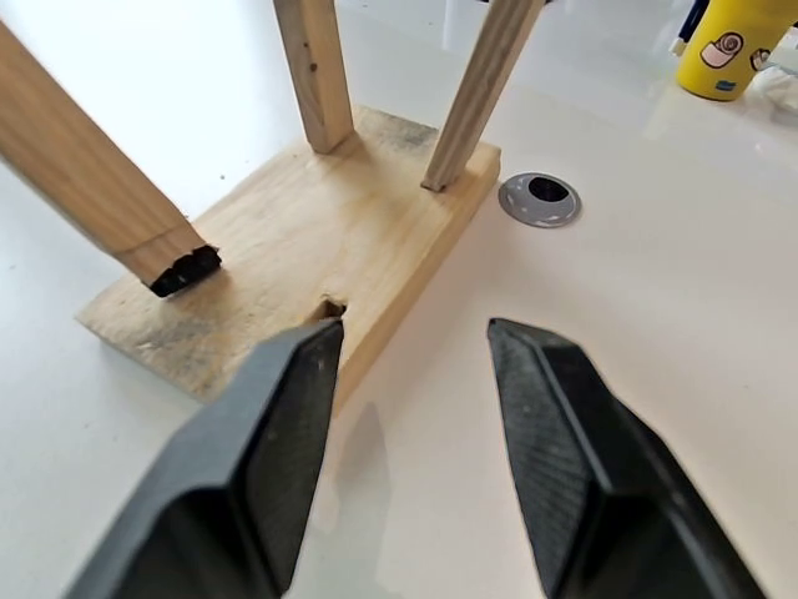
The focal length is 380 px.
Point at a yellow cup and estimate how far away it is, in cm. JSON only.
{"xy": [732, 43], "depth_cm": 34.3}
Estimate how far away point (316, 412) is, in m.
0.080
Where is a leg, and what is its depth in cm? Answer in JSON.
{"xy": [328, 99], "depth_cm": 22.6}
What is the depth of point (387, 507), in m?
0.148
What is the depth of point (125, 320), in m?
0.178
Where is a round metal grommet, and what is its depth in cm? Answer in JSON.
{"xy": [536, 199], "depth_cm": 27.3}
